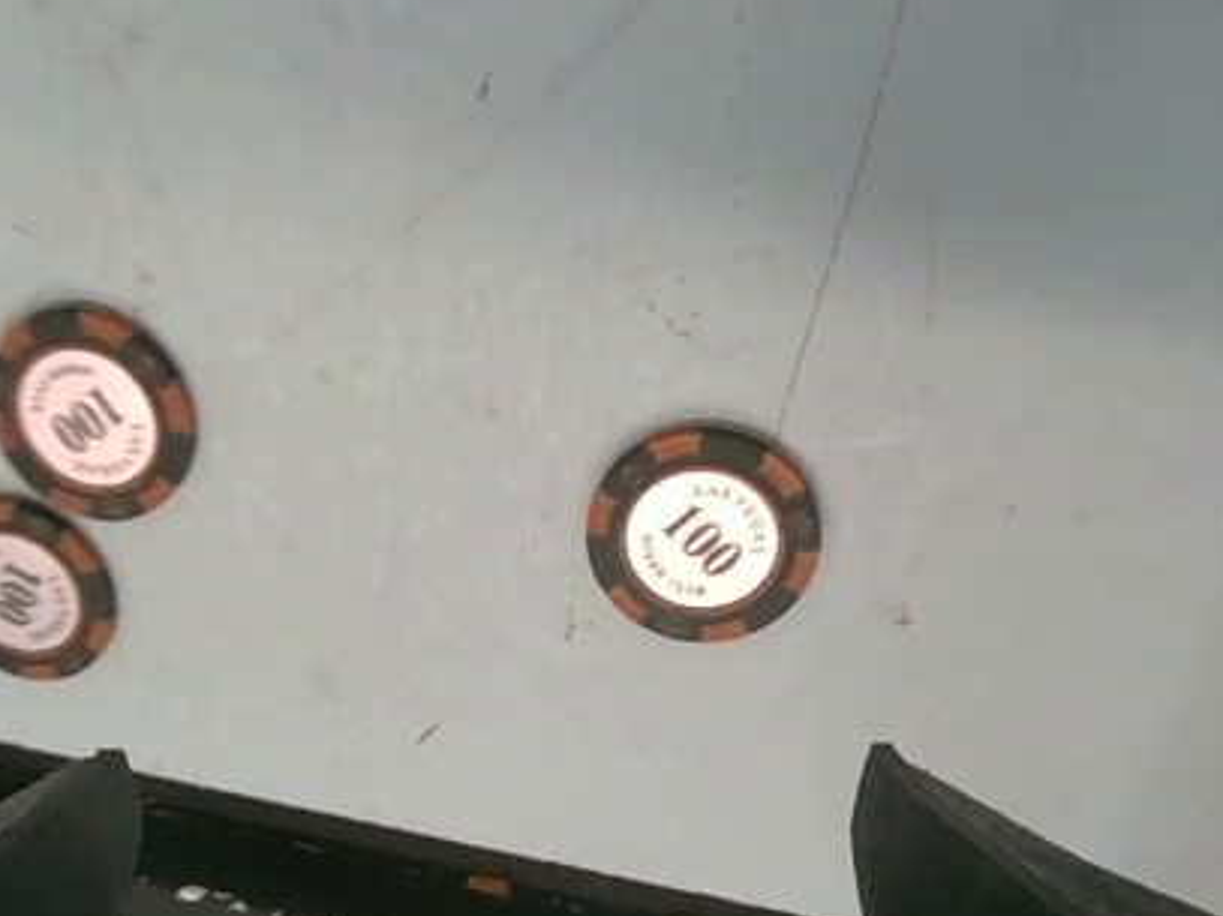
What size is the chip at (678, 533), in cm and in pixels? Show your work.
Physical size ≈ 3.9 cm
Endpoints: (587, 533), (818, 533)
Apparent size = 818 - 587 = 231 px
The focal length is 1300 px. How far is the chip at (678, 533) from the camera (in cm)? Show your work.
Depth = focal length · physical size / apparent size = 1300 · 3.9 / 231 = 21.9 cm
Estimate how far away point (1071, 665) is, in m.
0.225
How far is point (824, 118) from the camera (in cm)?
18.9
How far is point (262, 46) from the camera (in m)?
0.199
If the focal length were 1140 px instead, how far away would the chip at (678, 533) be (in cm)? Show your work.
Depth = focal length · physical size / apparent size = 1140 · 3.9 / 231 = 19.2 cm
